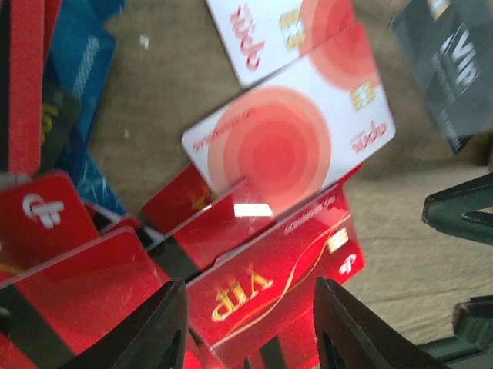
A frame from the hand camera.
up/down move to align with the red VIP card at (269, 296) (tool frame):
Down by 1.2 inches
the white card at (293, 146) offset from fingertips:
Right by 0.7 inches / up by 1.4 inches / forward by 1.8 inches
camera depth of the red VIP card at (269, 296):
5.4 inches
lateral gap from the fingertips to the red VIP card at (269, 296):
Right by 0.3 inches
